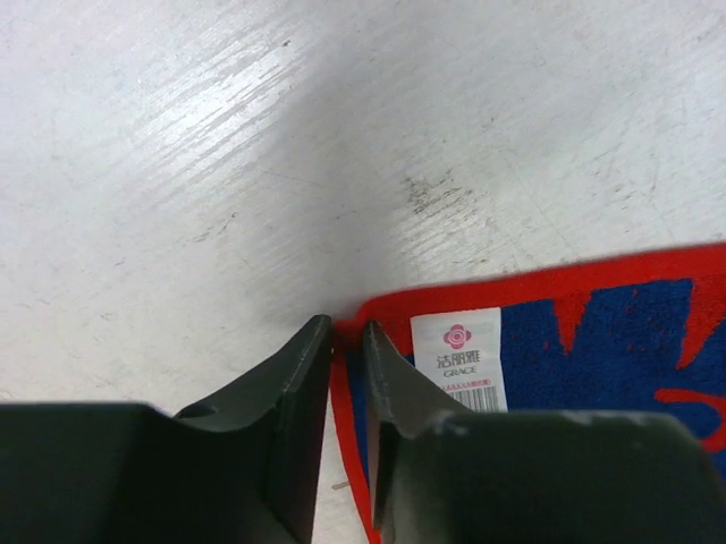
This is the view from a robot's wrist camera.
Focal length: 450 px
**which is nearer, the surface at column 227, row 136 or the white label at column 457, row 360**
surface at column 227, row 136

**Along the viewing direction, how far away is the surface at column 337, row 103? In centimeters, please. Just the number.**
12.0

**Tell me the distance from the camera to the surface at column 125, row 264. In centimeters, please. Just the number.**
13.9

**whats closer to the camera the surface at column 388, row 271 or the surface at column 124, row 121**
surface at column 124, row 121

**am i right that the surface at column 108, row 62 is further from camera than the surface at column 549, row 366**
Nope

